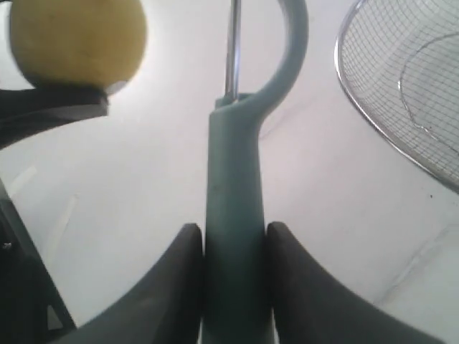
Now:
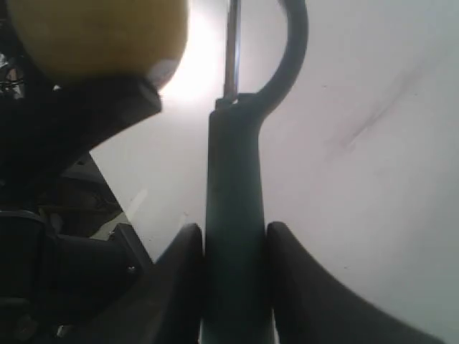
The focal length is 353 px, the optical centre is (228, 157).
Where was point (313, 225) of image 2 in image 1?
[197, 217]
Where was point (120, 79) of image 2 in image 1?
[82, 88]
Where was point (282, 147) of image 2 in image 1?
[180, 149]
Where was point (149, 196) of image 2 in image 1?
[38, 174]
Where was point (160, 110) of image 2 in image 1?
[107, 114]
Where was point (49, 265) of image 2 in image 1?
out of view
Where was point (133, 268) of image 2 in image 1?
[9, 244]
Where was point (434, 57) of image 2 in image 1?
[304, 101]
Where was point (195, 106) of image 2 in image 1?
hidden
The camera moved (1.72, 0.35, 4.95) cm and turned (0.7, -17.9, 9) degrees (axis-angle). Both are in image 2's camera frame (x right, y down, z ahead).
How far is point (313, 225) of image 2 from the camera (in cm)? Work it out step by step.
In image 1: (197, 217)
Lens distortion: small
Corrected for the turn = (197, 217) rotated by (-0.7, 17.9, -9) degrees = (319, 218)
Shift in y = 218 - 225 = -7 px, too small to triangulate
Estimated depth ≈ 29.4 cm
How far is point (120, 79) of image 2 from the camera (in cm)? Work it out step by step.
In image 1: (82, 88)
Lens distortion: small
Corrected for the turn = (82, 88) rotated by (-0.7, 17.9, -9) degrees = (192, 111)
Shift in x = 192 - 120 = 72 px
Pixels from centre = 192 - 228 = -36 px
Depth = (focal length · move right - pixels from centre · move ahead) / shift = (353 · 1.72 - (-36) · 4.95) / 72 = (607.16 - (-178.2)) / 72 = 785.36 / 72 = 10.9 cm
